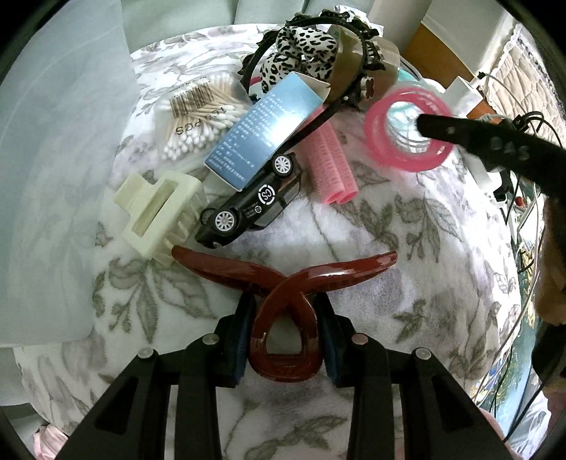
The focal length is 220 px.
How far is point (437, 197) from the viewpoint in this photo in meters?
0.16

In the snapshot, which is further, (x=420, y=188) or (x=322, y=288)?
(x=420, y=188)

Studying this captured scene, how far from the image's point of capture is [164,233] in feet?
0.34

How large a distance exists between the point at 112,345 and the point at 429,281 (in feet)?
0.75

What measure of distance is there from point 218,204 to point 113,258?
8.5 cm

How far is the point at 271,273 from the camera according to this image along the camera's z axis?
10.0 centimetres

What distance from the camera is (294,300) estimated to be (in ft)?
0.31

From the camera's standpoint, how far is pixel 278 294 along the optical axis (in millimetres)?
93

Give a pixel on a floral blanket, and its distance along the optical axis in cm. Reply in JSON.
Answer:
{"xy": [371, 226], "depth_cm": 14.0}

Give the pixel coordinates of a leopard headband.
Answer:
(300, 53)

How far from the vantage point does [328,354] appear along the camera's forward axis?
0.08m

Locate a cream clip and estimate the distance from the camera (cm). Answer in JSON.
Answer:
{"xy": [159, 212], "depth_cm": 10.3}

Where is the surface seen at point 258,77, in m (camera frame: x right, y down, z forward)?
(-0.021, -0.150, 0.154)

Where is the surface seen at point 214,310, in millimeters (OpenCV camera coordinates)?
(-38, 38, 115)

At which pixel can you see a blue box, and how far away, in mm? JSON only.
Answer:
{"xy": [265, 131], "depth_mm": 110}

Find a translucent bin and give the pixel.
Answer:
(60, 170)

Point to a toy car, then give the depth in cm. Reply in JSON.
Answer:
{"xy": [251, 209], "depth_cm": 11.5}

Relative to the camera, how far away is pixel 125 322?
105 millimetres

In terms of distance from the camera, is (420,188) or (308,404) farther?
(420,188)

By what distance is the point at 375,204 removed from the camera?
14.7 cm

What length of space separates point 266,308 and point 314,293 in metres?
0.03

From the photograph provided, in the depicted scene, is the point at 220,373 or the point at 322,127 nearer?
the point at 220,373

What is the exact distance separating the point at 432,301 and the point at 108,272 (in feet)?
0.76
